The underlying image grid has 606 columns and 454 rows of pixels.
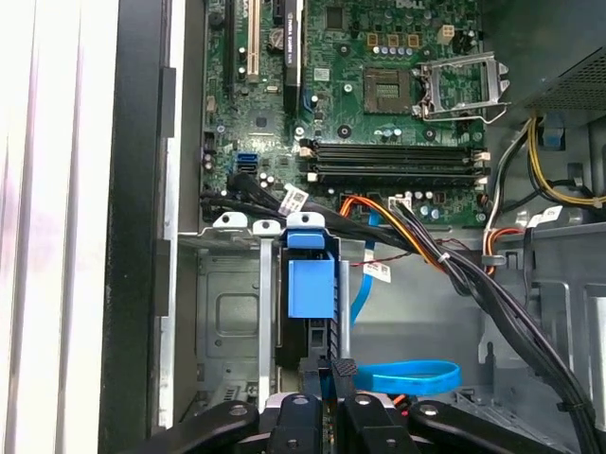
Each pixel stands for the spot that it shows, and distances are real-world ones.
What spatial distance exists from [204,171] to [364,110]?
145 mm

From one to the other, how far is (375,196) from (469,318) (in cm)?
14.4

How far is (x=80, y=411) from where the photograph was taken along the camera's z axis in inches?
12.08

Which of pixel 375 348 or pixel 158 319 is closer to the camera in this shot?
pixel 158 319

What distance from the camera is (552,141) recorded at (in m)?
0.344

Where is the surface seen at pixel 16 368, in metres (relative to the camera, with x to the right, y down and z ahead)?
(-0.236, 0.113, 0.307)

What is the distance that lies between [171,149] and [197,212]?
13.6 centimetres

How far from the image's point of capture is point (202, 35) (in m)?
0.310

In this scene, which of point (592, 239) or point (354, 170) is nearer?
point (592, 239)

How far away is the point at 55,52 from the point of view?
0.335 metres

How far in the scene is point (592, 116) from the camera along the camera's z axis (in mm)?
321

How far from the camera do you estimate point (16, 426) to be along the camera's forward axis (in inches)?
11.93

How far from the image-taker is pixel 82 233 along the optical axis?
0.321 m

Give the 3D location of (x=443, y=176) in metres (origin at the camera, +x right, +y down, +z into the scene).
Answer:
(0.111, -0.044, 0.293)

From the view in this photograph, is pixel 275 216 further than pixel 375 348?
No

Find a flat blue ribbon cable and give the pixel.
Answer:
(407, 377)

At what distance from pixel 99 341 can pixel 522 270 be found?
33.7 cm

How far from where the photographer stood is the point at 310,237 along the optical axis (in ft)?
0.550
